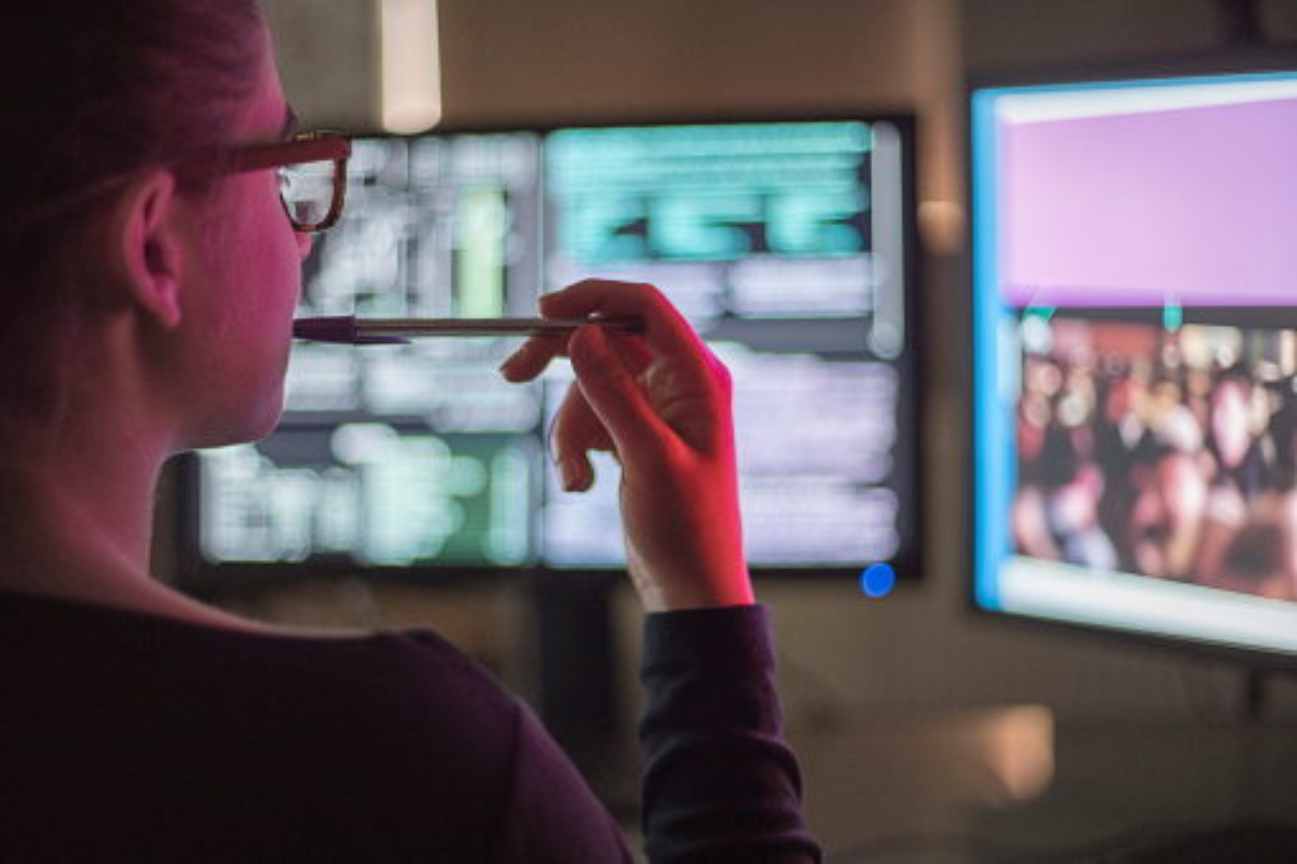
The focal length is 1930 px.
> How far does the camera sit from the stylus pen located at (447,327)?
1: 834 mm
2: 1685 mm
1: 834 mm
> How far does the camera sit from the eyeglasses located at (296,174)?
1: 1253 mm
2: 799 mm
3: 510 mm
4: 325 mm
2: 799 mm
> How far does the camera sit from the spot at pixel (722,477)?
1: 1364 mm
2: 807 mm
2: 807 mm
> How far does the camera sit from the spot at pixel (57,212)?
1: 658 mm
2: 1387 mm
1: 658 mm
> How far does the camera sit from the spot at pixel (1094,95)?
1: 698 mm
2: 1089 mm
3: 1698 mm
2: 1089 mm
